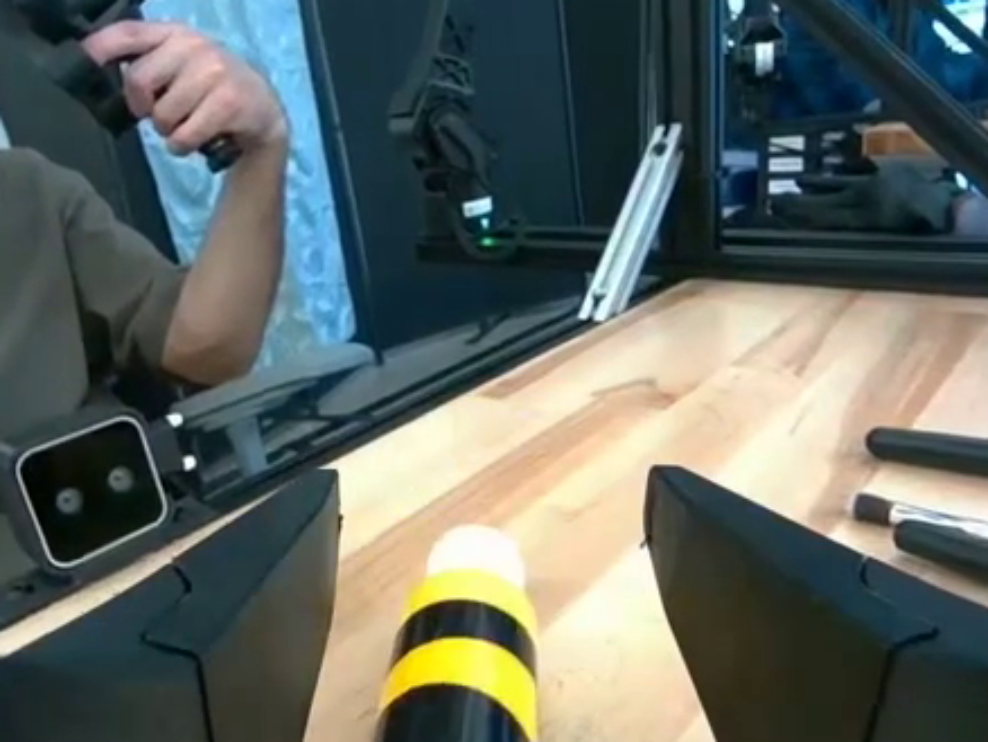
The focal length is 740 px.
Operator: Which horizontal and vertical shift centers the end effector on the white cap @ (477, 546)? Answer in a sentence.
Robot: That's 0 mm to the left and 49 mm down.
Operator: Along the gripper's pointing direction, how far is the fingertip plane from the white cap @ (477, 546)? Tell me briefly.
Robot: Still 67 mm.
